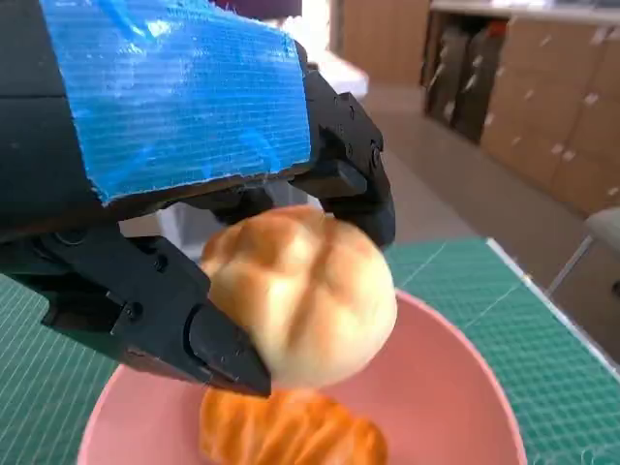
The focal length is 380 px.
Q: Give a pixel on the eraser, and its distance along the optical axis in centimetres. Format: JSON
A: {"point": null, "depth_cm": null}
